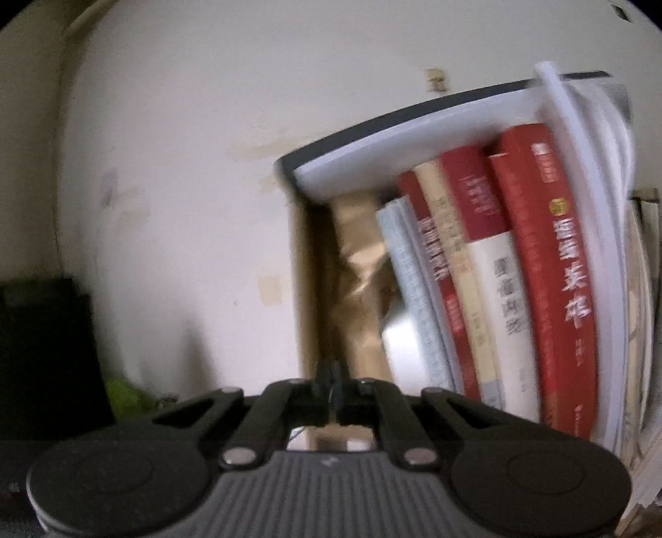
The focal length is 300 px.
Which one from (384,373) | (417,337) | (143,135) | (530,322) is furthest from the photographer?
(143,135)

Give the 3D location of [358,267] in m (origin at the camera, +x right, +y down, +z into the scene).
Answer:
(0.023, -0.020, 0.252)

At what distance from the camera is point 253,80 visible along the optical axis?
1.359 feet

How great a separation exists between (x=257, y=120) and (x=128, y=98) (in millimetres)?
381

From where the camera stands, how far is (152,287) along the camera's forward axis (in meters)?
0.53

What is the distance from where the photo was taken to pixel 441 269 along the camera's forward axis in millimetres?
211

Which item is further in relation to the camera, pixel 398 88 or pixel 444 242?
pixel 398 88

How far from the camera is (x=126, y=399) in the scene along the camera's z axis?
57.5cm

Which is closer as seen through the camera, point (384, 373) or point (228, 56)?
point (384, 373)

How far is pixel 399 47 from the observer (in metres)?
0.36

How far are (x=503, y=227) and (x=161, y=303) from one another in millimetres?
562

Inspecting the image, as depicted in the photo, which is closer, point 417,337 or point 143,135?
point 417,337

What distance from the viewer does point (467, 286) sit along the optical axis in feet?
0.66

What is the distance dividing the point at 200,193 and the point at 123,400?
50.2 centimetres

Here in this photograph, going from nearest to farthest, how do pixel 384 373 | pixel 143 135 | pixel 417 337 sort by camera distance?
pixel 417 337 < pixel 384 373 < pixel 143 135

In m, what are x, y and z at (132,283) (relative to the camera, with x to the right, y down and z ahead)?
(-0.407, -0.018, 0.542)

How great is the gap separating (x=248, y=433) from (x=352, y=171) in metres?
0.20

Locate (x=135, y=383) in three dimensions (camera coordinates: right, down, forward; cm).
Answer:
(-44.5, 20.8, 58.3)

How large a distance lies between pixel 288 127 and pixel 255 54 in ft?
0.56

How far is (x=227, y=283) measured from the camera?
18.80 inches

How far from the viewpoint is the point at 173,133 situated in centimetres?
46.5

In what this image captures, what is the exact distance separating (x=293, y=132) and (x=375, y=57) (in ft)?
0.60

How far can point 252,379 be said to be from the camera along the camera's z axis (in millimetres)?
483
